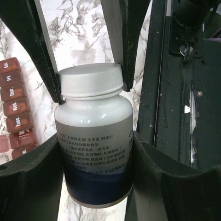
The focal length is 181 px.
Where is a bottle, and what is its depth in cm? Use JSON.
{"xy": [93, 138], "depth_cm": 9.6}
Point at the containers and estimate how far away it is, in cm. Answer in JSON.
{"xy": [15, 108], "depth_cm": 30.2}
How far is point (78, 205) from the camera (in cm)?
27.5
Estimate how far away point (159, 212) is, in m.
0.070
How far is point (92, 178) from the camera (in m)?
0.105
